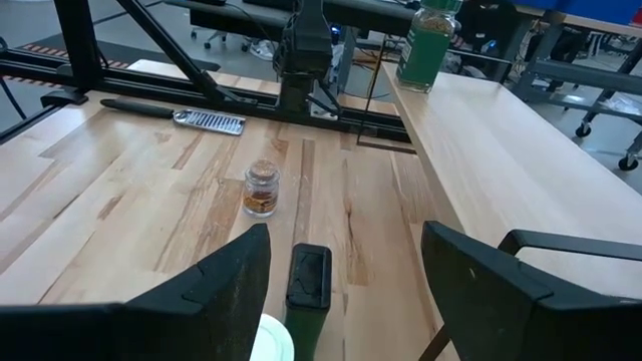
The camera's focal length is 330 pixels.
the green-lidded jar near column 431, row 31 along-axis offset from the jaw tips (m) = 0.305
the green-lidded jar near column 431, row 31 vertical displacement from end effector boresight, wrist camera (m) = 0.085 up
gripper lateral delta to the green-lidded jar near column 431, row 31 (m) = 0.115 to the right
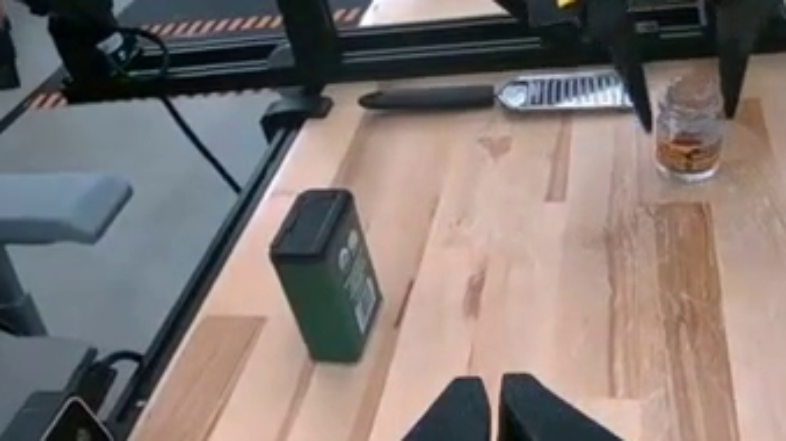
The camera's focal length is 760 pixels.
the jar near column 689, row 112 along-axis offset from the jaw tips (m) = 0.390
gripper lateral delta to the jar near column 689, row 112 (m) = 0.157 to the right
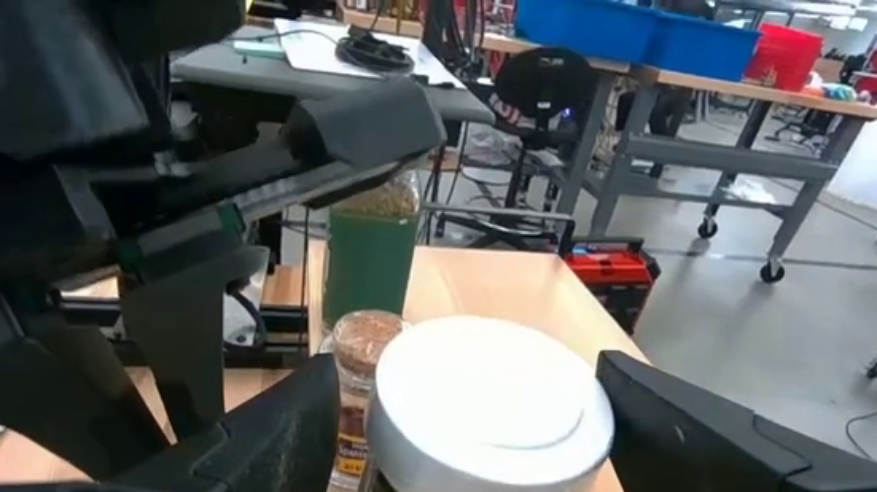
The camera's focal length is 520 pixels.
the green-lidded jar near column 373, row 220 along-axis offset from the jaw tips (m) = 0.139
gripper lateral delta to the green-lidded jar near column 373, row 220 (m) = 0.035 to the left
